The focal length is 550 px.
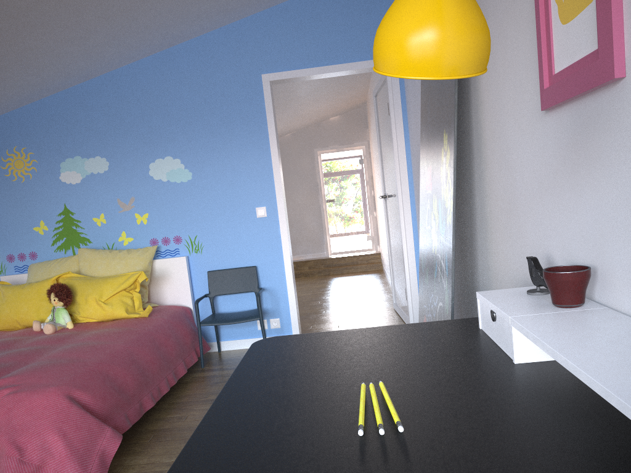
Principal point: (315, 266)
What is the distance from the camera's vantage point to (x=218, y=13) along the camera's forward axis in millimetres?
3886

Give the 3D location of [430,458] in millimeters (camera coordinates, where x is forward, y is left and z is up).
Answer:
(765, -161, -269)

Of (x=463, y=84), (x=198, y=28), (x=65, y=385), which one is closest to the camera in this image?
(x=463, y=84)

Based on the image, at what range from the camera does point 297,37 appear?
13.5 feet

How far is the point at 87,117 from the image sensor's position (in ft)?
14.1

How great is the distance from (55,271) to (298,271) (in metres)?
6.44

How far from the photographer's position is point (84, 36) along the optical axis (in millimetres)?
3515

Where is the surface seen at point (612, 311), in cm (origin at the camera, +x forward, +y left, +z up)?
(107, -58, -9)

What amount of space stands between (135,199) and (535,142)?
355 centimetres

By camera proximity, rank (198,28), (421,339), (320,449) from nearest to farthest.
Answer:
(320,449) < (421,339) < (198,28)

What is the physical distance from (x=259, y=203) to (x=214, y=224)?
40 centimetres

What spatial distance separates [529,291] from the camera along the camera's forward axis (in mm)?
1314

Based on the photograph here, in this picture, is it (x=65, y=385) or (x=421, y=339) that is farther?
(x=65, y=385)

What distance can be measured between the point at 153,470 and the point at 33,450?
1.69 ft

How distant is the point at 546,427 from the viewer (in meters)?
0.82

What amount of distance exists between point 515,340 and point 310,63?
3508mm

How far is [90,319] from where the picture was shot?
376cm

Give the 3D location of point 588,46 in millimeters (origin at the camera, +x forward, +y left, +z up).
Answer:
(1070, -536, 432)

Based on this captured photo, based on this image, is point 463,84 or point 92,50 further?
point 92,50

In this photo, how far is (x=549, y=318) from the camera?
3.52 feet

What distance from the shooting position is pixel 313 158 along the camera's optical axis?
35.0ft

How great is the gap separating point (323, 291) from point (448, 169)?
6494 millimetres

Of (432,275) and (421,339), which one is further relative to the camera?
(432,275)
